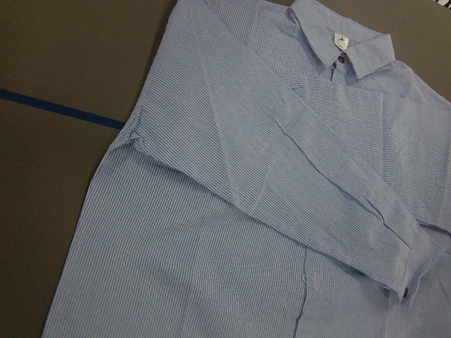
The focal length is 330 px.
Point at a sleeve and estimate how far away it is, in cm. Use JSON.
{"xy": [213, 115], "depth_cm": 40.5}
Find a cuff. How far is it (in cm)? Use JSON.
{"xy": [426, 251], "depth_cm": 46.3}
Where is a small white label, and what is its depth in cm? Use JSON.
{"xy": [340, 40], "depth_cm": 50.6}
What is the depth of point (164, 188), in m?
0.37
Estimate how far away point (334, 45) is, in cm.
49.8
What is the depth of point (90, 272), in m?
0.33
